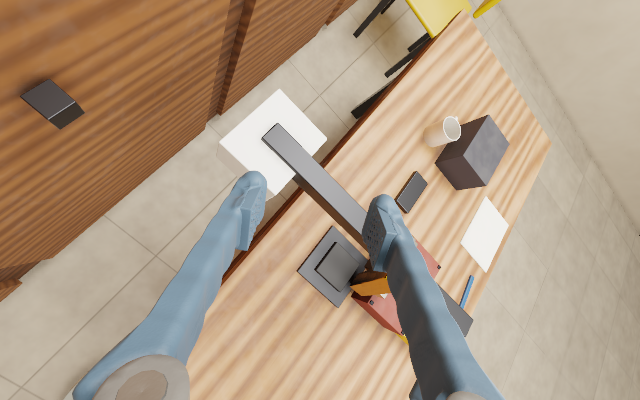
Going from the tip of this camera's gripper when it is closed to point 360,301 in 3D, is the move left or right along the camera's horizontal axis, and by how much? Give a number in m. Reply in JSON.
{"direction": "right", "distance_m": 0.104}

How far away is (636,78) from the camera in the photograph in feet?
7.76

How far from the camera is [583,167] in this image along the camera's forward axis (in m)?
2.94

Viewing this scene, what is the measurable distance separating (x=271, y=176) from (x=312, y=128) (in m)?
0.10

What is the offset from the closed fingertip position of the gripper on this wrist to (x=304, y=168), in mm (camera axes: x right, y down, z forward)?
(-19, -49, 220)

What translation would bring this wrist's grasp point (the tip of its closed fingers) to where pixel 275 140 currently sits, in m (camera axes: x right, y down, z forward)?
(-0.058, -0.085, 0.209)

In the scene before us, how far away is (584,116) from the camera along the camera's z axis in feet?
9.17

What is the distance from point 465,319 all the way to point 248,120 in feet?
1.52

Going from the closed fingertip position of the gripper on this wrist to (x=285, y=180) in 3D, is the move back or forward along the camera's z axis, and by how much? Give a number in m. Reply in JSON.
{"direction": "forward", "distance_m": 0.214}

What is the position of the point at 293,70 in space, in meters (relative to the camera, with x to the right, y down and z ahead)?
(-0.151, -0.737, 1.622)

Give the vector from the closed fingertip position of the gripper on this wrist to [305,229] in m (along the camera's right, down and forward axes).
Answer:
(-0.034, 0.070, 0.542)

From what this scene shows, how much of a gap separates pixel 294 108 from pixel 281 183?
11.3 centimetres

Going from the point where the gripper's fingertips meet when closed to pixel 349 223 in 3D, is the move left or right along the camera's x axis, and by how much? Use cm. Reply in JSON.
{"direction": "right", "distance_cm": 4.5}

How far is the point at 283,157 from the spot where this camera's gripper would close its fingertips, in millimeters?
225

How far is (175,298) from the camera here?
8.4cm

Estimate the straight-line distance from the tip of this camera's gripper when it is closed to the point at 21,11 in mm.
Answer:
372

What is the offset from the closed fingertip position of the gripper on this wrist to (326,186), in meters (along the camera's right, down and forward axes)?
(0.011, -0.024, 0.230)

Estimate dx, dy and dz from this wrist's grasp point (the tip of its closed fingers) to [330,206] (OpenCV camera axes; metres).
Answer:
(0.017, 0.005, 0.232)

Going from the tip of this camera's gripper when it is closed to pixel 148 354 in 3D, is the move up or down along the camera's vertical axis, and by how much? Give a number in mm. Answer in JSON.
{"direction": "down", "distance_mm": 33}

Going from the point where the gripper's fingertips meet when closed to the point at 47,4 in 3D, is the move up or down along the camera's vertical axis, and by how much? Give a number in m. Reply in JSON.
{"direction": "up", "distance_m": 0.211}
